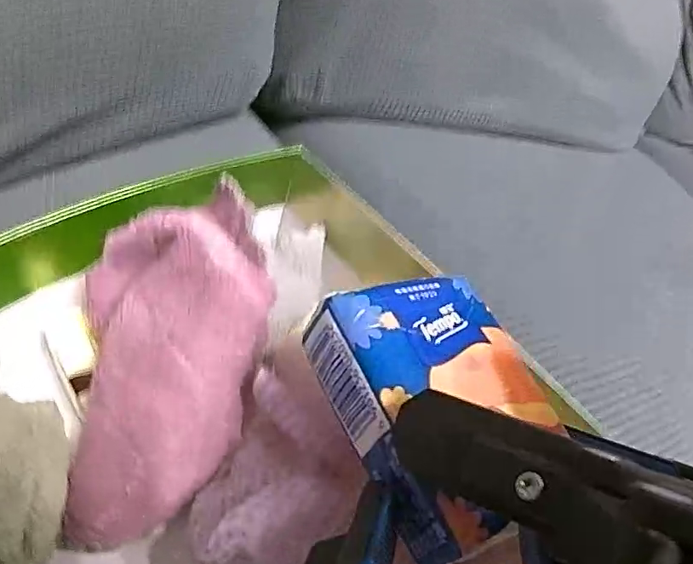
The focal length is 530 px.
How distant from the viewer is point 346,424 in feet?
0.38

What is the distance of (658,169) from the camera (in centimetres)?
73.7

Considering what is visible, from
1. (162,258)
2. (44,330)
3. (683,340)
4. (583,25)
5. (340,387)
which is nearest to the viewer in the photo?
(340,387)

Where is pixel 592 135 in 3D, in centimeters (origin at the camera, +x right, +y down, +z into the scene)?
(32.2, -21.1, 63.8)

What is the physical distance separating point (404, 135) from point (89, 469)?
15.91 inches

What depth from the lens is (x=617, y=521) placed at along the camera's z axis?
0.05 meters

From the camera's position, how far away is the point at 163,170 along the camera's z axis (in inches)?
13.36

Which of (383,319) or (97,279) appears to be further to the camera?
(97,279)

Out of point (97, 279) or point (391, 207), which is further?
point (391, 207)

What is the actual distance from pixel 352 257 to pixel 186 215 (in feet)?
0.29

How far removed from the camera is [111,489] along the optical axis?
0.14 m

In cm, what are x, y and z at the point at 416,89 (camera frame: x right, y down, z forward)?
(5.8, -18.4, 46.9)

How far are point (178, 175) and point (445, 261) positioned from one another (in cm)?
20.5

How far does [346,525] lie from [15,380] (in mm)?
145

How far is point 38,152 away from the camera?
0.953 feet

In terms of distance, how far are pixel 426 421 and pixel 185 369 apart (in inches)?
3.62

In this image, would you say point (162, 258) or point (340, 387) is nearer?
point (340, 387)

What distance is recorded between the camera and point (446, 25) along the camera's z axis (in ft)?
1.43

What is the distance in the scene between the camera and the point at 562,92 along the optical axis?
1.843 ft

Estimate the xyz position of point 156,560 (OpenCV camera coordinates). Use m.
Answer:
(-0.072, 0.092, 0.157)

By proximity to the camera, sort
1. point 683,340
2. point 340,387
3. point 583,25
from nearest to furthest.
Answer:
point 340,387
point 683,340
point 583,25

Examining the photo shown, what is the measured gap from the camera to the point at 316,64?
0.42m

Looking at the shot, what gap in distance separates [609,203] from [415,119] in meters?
0.24
